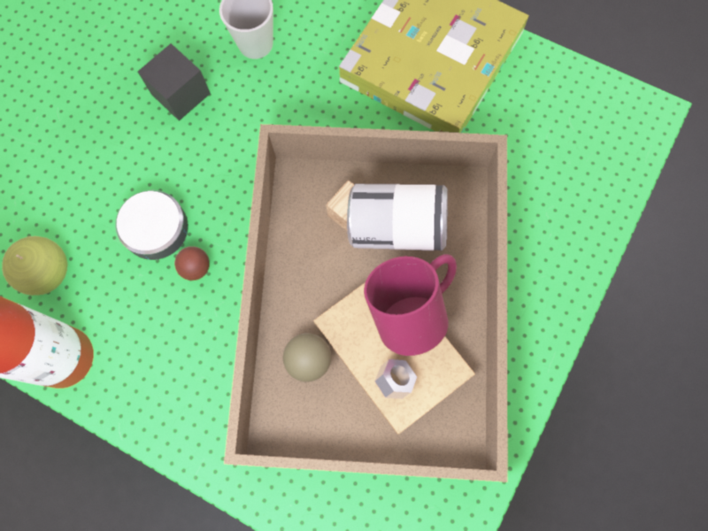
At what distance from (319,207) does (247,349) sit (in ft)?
0.71

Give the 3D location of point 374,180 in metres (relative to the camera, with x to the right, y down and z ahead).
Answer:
(0.027, -0.110, 0.873)

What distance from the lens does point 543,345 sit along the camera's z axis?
0.81m

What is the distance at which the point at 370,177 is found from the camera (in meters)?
0.87

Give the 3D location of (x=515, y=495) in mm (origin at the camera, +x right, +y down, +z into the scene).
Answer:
(328, 466, 1357)

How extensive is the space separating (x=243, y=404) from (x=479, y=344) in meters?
0.29

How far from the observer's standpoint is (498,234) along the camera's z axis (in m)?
0.77

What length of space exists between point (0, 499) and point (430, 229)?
1.16 m

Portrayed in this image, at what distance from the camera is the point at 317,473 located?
77.9cm

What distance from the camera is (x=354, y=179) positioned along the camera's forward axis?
87.4 cm

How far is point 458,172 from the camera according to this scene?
874 millimetres

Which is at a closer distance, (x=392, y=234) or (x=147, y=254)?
(x=392, y=234)

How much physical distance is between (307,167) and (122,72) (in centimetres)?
29.9

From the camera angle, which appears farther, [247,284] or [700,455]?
[700,455]

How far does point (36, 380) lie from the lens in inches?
28.81

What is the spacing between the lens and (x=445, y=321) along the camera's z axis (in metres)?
0.75

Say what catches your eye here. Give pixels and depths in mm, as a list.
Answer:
- can (151, 225): 828 mm
- box (433, 57): 878 mm
